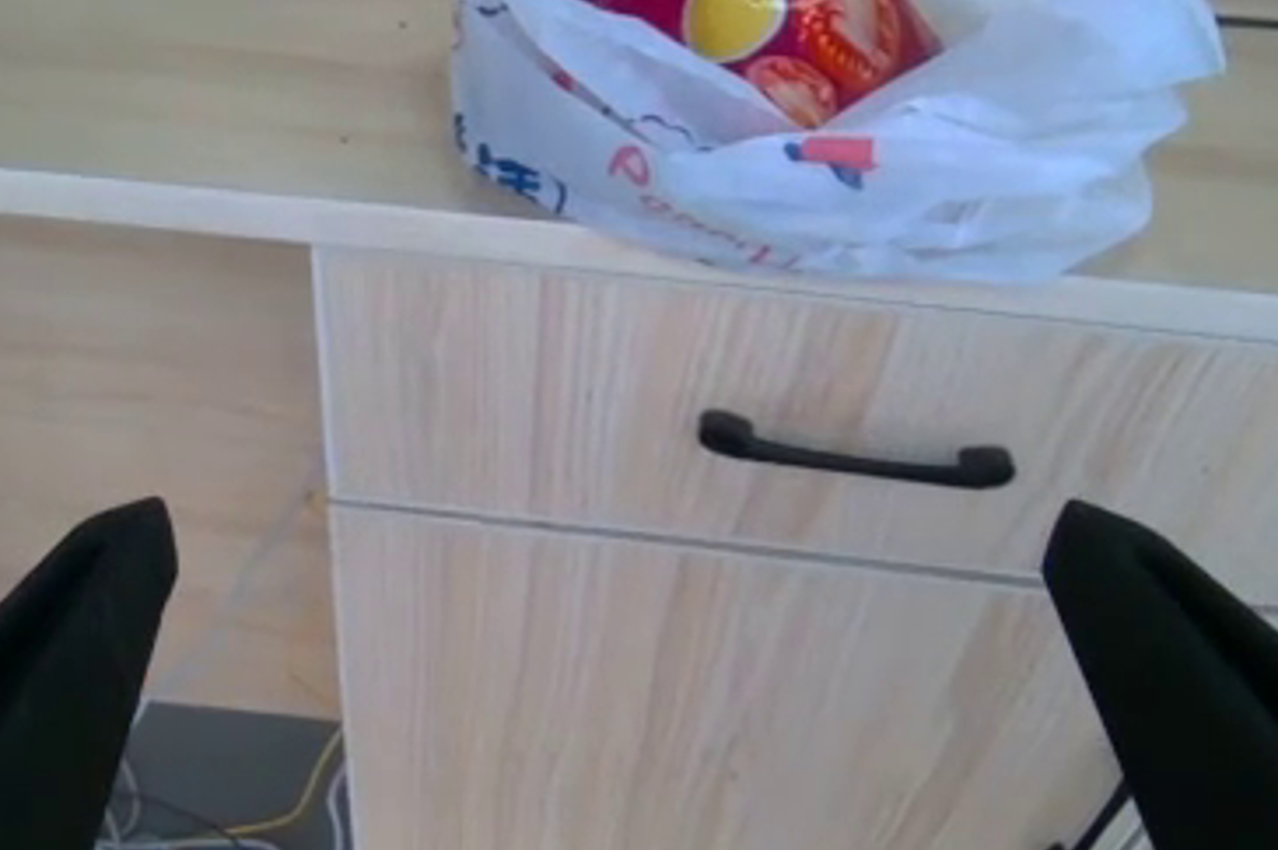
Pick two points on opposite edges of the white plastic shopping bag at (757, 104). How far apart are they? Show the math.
True size ~ 25.3 cm
Opposite edges: (456, 104), (1181, 104)
Size in the image = 1181 - 456 = 725 px
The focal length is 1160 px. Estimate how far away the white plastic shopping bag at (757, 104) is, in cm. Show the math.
Depth = focal length * true size / size in the image = 1160 * 25.3 / 725 = 40.5 cm
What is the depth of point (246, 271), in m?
1.003
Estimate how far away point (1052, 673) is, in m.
0.570
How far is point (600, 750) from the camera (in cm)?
65.0
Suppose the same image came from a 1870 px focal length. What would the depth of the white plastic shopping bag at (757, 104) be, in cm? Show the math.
Depth = focal length * true size / size in the image = 1870 * 25.3 / 725 = 65.3 cm
